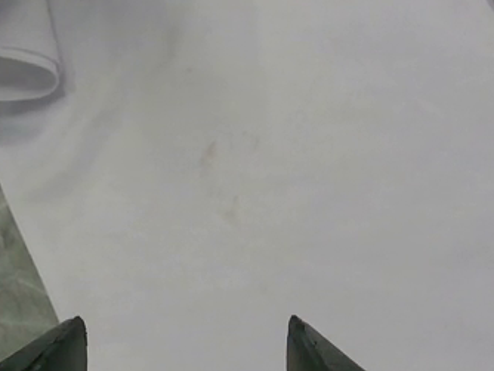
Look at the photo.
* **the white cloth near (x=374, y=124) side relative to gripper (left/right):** right
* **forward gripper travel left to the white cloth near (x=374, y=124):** 7 inches
